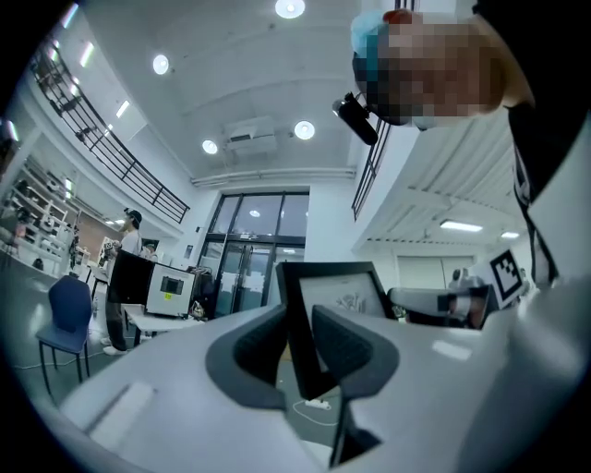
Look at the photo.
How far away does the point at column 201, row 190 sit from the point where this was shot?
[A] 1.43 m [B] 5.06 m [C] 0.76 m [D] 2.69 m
B
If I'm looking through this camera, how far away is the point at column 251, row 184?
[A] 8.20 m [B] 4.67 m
B
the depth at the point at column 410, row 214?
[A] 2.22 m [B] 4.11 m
A
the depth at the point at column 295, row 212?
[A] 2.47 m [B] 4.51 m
B
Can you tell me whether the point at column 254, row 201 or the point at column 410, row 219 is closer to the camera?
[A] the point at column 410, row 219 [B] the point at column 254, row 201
A
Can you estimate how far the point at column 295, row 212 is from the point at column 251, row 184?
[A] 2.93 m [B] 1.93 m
B
